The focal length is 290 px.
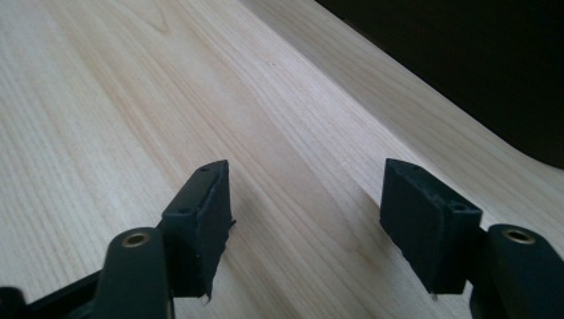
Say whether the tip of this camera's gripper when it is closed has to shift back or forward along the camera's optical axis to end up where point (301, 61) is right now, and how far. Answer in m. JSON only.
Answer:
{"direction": "forward", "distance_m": 0.028}

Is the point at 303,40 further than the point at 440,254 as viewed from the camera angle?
Yes

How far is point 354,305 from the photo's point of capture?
0.094m

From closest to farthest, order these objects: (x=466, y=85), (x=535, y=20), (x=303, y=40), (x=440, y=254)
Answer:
(x=440, y=254) → (x=535, y=20) → (x=466, y=85) → (x=303, y=40)

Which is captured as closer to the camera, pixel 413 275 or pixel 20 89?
pixel 413 275

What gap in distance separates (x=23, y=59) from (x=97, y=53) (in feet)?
0.118

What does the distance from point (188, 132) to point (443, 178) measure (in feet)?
0.348

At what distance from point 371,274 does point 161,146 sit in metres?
0.095

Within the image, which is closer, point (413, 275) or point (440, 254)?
point (440, 254)

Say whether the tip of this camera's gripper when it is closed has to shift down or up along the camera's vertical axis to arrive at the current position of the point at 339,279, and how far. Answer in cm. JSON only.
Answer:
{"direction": "down", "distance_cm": 3.2}

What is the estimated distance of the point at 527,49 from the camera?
0.316ft

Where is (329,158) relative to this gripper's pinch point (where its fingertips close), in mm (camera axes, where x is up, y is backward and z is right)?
(9, -5, 11)

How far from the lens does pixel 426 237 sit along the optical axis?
70 mm

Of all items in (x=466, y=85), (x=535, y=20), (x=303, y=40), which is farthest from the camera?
(x=303, y=40)

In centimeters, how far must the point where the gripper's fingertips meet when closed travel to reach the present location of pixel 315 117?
3.1

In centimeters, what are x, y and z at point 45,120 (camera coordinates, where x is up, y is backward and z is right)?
(1.8, -12.6, -10.3)

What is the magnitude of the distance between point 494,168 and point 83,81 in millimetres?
185

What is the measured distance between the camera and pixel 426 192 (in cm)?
7.1

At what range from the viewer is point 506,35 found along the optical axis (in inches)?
3.87

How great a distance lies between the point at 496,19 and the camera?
98 millimetres

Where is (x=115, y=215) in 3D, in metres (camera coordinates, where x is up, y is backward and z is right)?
(-0.021, -0.107, -0.062)

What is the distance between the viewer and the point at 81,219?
0.106 metres

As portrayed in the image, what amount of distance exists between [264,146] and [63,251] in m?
0.082

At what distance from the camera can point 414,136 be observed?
0.399 ft

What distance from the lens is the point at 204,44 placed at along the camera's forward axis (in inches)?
5.75

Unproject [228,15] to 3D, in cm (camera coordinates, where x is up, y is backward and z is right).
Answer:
(7.9, -15.6, -2.9)
